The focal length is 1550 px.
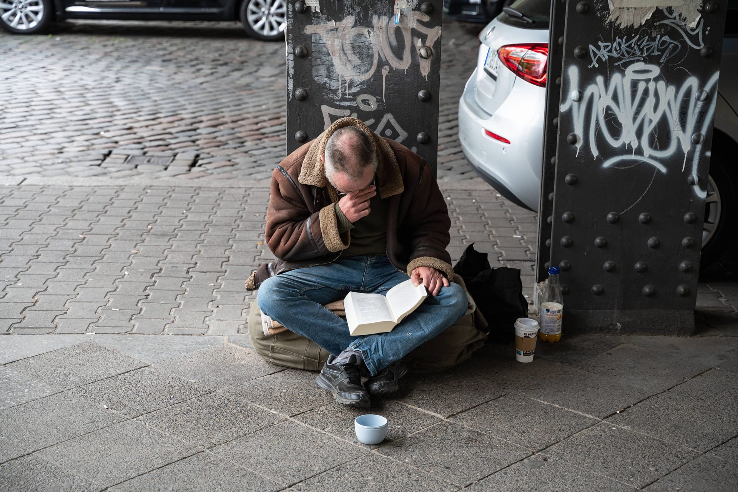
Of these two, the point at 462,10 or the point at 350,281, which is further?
the point at 462,10

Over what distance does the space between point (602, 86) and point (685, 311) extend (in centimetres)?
131

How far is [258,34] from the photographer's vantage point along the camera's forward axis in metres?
24.9

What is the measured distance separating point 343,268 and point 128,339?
124 centimetres

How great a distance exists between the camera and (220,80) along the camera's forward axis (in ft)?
66.7

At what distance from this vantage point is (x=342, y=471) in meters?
5.58

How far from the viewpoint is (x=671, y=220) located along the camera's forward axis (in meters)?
7.61

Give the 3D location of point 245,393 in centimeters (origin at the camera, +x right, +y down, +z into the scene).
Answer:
(-54, 64, 672)

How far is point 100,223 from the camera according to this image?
1110cm

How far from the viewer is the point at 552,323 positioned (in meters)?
7.62

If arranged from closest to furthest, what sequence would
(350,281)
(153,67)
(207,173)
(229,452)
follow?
(229,452) < (350,281) < (207,173) < (153,67)

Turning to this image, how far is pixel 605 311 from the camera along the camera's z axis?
793 cm

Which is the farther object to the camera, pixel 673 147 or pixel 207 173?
pixel 207 173

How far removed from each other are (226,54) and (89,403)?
56.6ft

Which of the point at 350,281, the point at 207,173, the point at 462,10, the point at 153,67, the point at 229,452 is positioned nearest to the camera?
the point at 229,452

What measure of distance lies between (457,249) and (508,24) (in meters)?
1.62

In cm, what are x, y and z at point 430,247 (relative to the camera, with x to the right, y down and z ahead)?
(28, 1, 714)

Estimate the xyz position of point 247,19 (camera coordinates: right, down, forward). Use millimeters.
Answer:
(-1920, -3587, 24562)

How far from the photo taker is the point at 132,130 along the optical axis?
52.1ft

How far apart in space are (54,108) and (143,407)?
11383 millimetres

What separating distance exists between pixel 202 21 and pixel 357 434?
2059 cm

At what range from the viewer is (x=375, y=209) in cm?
718
